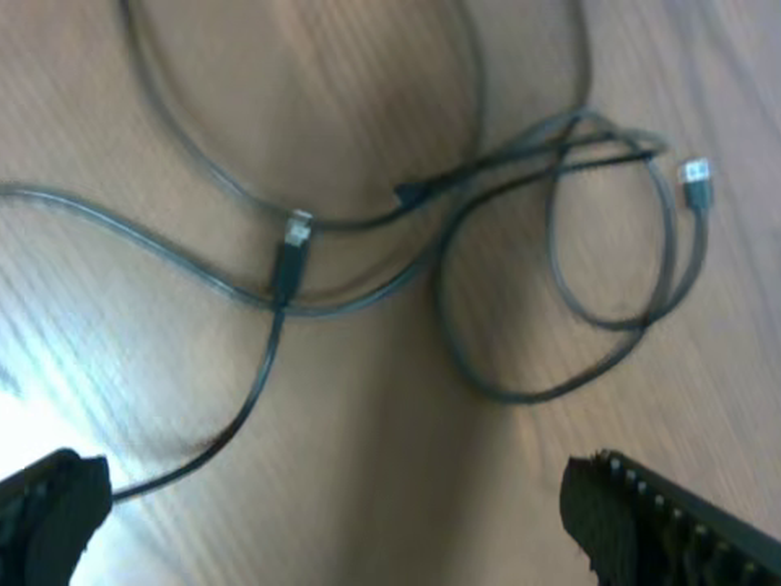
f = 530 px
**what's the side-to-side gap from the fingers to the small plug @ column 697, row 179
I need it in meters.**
Close to 0.231m right.

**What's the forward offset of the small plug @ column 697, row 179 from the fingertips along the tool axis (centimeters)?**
About 26.8cm along the axis.

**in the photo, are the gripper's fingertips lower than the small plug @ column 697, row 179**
Yes.

